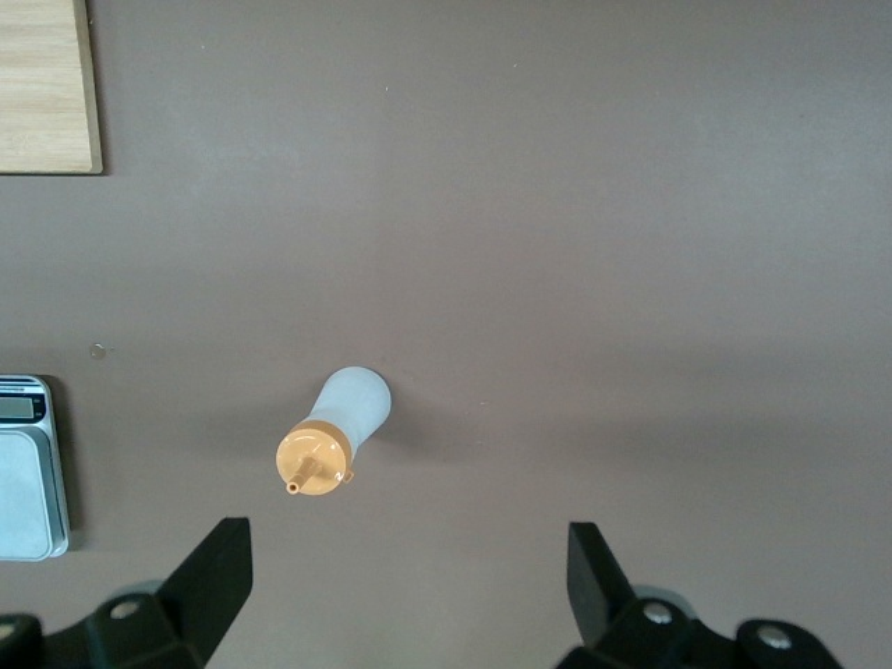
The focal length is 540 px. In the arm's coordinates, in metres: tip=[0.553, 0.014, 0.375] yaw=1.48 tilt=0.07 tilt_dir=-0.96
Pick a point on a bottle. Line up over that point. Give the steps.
Bottle: at (317, 453)
Where the gripper would land: (455, 335)
Gap right in the picture ≈ -0.096 m
Gap up in the picture ≈ -0.061 m
Picture right, in the arm's axes = (cos(yaw), sin(yaw)) = (cos(1.48), sin(1.48)) = (0.091, 0.996)
Picture up, in the arm's axes = (-sin(yaw), cos(yaw)) = (-0.996, 0.091)
Move = gap right × picture right + gap up × picture up = -0.096 × (0.091, 0.996) + (-0.061) × (-0.996, 0.091) = (0.052, -0.101) m
Goal = tip + move = (0.553, 0.014) + (0.052, -0.101) = (0.605, -0.087) m
Length of the move = √(0.052² + (-0.101)²) = 0.114 m
Lined up before the move (within 0.02 m)? 0.114 ≥ 0.02, so no
